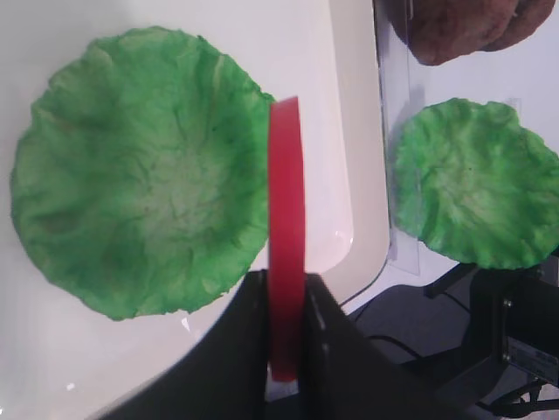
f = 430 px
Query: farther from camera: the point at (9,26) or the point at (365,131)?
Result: the point at (365,131)
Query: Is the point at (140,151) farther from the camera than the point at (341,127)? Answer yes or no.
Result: no
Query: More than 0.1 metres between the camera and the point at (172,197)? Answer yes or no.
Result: yes
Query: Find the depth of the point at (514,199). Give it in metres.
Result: 0.269 metres
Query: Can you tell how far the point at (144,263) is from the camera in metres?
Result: 0.184 metres
